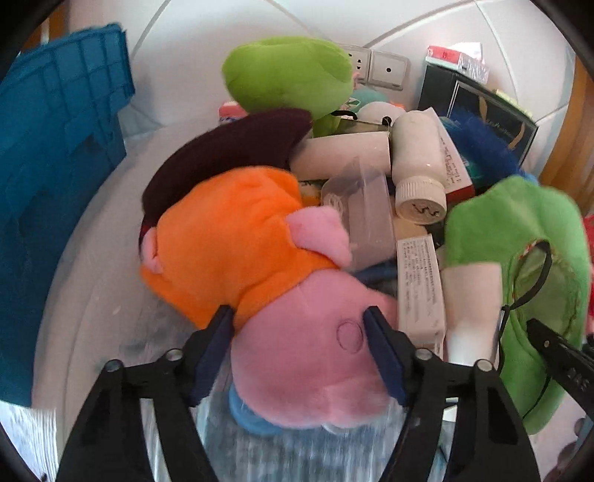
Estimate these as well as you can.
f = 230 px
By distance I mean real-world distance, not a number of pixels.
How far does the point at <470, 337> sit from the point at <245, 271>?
roughly 0.126 meters
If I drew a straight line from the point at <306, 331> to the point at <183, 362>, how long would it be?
0.052 meters
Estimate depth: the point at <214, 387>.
It's 0.131 meters away.
